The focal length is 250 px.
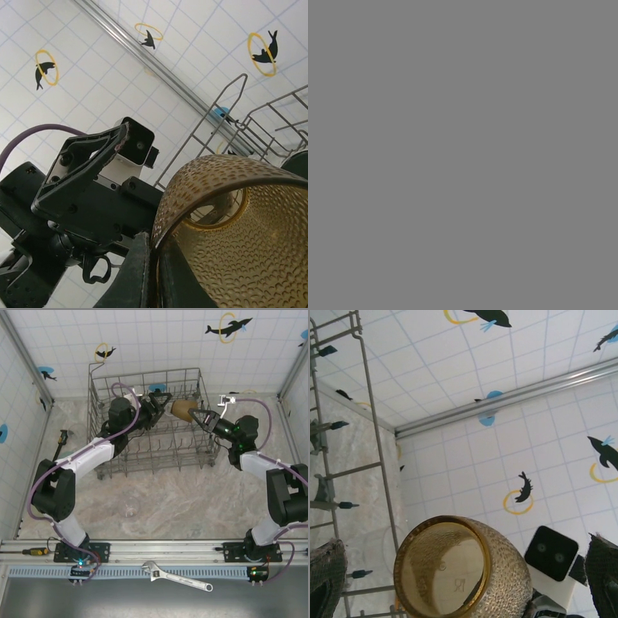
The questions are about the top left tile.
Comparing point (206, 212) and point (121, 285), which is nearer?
point (121, 285)

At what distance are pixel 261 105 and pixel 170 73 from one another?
0.33 metres

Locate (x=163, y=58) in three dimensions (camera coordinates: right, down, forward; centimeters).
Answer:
(3.1, -29.4, 77.5)

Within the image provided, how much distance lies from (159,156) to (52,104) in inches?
14.63

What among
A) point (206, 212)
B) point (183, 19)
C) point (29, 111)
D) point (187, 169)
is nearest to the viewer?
point (187, 169)

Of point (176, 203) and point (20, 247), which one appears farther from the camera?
point (20, 247)

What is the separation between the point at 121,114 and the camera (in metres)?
0.80

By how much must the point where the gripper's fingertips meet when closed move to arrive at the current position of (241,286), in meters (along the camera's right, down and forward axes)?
(0.042, 0.029, 0.025)

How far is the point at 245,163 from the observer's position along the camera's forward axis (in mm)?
99

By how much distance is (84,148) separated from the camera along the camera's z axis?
0.20 m

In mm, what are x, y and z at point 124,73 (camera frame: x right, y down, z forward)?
(-94, -260, 809)

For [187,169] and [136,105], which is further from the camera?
[136,105]

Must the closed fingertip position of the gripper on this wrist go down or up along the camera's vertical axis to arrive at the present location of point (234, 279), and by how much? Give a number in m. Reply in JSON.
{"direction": "down", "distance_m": 0.027}

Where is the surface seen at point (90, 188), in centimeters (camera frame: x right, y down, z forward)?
(-5.3, 2.9, 21.0)

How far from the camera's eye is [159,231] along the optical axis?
0.279 ft

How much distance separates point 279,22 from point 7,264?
0.55 meters

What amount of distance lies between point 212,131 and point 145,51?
1.131 ft

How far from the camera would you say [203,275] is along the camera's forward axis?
12.7 centimetres

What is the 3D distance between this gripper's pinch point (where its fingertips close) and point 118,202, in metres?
0.13

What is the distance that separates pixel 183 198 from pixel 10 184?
0.738 ft

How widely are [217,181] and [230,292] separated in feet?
0.22

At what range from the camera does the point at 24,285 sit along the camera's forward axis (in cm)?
26.6

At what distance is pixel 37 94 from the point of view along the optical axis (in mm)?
750

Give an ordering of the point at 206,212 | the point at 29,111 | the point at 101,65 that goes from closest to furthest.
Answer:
the point at 206,212
the point at 29,111
the point at 101,65

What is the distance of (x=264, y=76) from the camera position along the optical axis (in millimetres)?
561

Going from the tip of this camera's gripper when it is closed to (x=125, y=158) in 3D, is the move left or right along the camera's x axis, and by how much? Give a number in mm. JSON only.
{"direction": "left", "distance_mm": 29}

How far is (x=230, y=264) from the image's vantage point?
0.426 ft
